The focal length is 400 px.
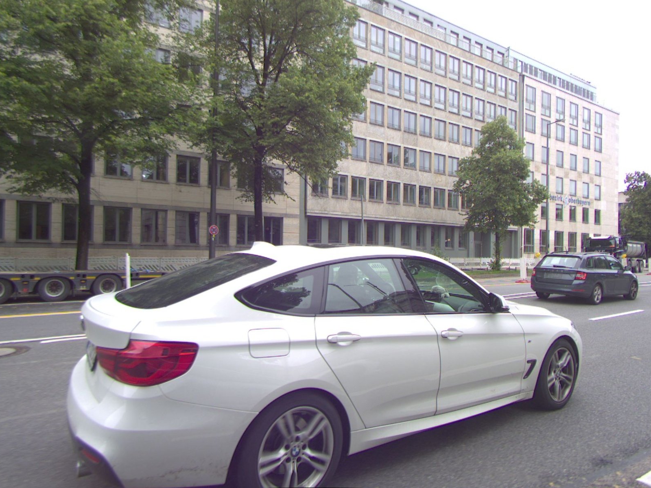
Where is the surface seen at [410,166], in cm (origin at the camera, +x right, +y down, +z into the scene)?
(733, -643, 3493)

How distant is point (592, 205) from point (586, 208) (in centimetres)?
218

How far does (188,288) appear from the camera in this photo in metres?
2.14

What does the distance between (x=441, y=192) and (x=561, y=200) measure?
67.9ft

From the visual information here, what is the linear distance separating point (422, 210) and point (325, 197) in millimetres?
10266

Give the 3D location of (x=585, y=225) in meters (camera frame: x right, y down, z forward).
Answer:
(32.80, -2.21, 51.39)

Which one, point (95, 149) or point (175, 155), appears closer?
point (95, 149)

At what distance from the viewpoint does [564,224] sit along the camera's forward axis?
48675 mm

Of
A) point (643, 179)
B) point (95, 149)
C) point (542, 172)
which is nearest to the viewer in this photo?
point (95, 149)

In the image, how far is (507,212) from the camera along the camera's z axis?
1341 inches

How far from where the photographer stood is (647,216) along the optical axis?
71.5 m

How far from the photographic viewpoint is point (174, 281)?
6.87 feet

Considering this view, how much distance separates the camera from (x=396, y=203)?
3402 cm

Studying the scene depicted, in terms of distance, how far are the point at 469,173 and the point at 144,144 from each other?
85.6 feet

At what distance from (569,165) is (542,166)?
5.98 metres

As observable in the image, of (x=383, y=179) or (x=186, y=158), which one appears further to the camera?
(x=383, y=179)

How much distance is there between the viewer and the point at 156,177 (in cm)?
2831

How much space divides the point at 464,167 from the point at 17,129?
28.8 m

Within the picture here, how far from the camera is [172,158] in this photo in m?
24.2

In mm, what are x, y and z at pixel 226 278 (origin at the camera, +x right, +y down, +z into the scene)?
(-737, 245, 2952)

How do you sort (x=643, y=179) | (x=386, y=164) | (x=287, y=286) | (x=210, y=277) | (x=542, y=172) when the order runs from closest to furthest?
(x=287, y=286)
(x=210, y=277)
(x=386, y=164)
(x=542, y=172)
(x=643, y=179)

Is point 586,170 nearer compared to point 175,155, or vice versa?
point 175,155

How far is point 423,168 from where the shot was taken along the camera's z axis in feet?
117
